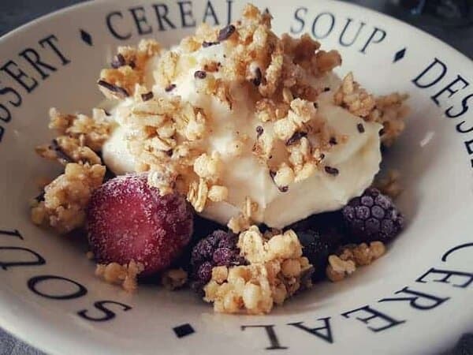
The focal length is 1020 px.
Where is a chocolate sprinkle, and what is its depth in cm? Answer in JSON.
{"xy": [113, 88], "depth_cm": 28.5}
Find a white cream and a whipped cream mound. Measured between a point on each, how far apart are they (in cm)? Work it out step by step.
White cream: at (247, 163), depth ≈ 26.6 cm
Whipped cream mound: at (249, 131), depth ≈ 26.9 cm
Offset in the image plane ≈ 0.9 cm
Depth offset = 26.9 - 26.6 = 0.3 cm
Straight-line distance = √(offset in the image plane² + depth offset²) = √(0.9² + 0.3²) = 0.9 cm
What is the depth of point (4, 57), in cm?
30.0
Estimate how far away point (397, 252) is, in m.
0.268
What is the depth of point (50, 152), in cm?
28.5
